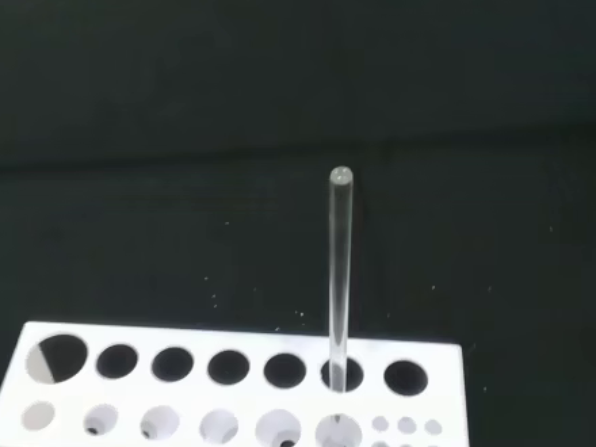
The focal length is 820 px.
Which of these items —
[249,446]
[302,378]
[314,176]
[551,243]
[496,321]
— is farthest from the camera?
[314,176]

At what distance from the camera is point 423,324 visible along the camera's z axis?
53.9cm

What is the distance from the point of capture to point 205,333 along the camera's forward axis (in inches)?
16.93

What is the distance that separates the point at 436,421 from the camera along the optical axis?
0.395 m

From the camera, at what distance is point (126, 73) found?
0.712 m

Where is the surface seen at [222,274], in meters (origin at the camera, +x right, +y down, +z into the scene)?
(-0.052, 0.035, 0.567)

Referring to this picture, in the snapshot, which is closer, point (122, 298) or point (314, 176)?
point (122, 298)

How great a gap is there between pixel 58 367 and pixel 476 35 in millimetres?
475

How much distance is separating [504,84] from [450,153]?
9.9 cm

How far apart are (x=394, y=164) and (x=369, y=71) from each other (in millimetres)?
114

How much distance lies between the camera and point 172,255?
579mm

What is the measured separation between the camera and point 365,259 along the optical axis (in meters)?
0.574

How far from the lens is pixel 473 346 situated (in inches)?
20.78

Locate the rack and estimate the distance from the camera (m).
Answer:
(237, 424), 0.406 m

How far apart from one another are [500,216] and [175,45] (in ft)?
1.079

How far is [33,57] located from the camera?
72.7 cm

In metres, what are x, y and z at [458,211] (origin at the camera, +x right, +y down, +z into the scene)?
(0.116, -0.008, 0.603)

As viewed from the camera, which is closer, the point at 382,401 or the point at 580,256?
the point at 382,401
